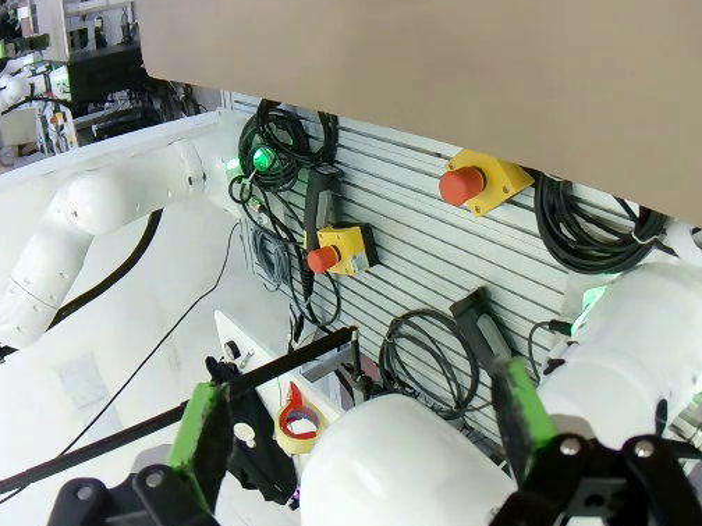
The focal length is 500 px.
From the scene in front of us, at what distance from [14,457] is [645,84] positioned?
2483 mm

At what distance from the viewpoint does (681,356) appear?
37.1 cm

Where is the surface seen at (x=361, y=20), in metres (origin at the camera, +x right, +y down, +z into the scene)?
(0.009, -0.243, 0.465)

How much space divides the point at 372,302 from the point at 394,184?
245mm

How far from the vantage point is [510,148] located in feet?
1.313

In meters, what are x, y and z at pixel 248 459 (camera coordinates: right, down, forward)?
(-0.265, 0.509, 1.216)

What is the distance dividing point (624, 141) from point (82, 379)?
2.210 metres

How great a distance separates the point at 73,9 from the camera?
8.007 feet

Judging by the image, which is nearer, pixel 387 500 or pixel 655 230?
pixel 387 500

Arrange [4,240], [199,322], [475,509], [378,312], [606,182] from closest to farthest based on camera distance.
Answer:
[475,509] < [606,182] < [378,312] < [4,240] < [199,322]

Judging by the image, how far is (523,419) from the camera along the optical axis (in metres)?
0.115

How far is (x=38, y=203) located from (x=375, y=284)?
4.739ft

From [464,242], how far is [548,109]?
1.075 feet

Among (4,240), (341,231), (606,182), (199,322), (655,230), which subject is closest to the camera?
(606,182)

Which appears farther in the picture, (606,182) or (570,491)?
(606,182)

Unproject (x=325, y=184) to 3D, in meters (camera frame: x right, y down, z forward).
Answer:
(-0.042, -0.127, 0.810)

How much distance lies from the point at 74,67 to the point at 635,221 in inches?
114.97

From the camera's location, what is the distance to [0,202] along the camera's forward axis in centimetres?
152.0

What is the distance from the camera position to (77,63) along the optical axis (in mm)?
2426

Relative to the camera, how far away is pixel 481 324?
25.94 inches

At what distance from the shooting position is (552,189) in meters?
0.510

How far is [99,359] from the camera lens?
6.499ft

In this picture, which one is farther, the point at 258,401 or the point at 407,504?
the point at 258,401
